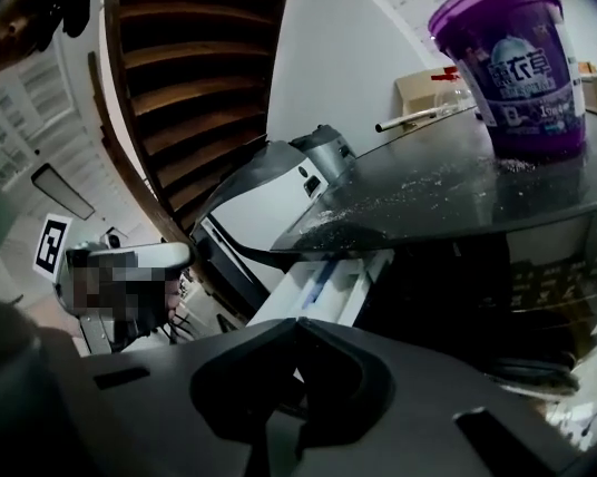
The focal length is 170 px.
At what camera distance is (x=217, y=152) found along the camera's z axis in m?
1.344

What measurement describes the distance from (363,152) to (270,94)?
41.66 inches

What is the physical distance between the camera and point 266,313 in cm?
26.3

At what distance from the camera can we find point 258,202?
1.748 ft

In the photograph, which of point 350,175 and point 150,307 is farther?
point 350,175

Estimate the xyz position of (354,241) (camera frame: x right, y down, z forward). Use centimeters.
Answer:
(5.9, 0.3, 17.3)

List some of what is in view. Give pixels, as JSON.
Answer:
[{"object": "drawer", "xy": [321, 282]}]

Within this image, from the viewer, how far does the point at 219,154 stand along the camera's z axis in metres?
1.356

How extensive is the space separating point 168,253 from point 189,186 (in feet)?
5.218

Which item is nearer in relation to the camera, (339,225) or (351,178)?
(339,225)

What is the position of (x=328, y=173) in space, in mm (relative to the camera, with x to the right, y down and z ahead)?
(199, -440, 1086)

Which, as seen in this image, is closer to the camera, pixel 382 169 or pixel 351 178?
pixel 382 169

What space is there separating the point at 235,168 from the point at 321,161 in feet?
2.009

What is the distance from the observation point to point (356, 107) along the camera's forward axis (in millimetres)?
1134

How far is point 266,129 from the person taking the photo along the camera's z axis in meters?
1.623

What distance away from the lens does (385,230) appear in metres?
0.154

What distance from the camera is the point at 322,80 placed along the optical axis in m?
1.083

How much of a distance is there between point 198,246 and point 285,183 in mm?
551
